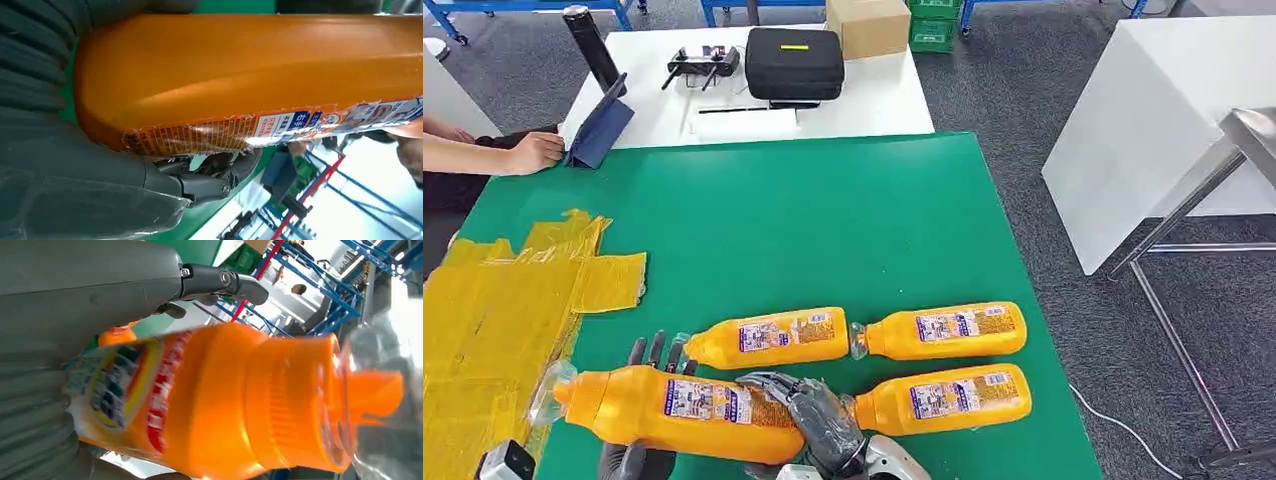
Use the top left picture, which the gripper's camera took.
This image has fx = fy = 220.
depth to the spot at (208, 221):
77.0cm
